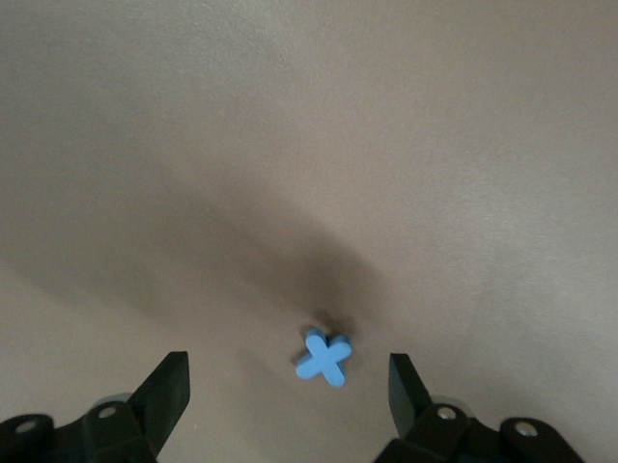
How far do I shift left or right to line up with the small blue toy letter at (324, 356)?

It comes to 0.016 m to the right.

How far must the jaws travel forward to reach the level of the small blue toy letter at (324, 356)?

That'd be 0.013 m.

